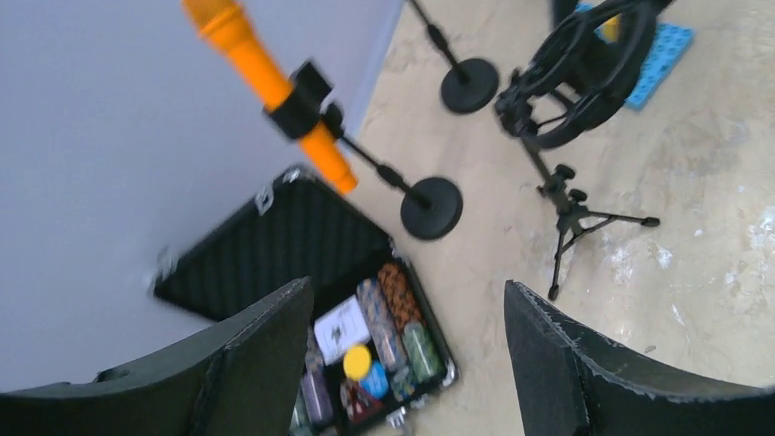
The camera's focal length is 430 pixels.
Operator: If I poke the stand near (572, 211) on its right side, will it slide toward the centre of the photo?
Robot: Yes
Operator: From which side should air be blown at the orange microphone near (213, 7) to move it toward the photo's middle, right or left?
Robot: Left
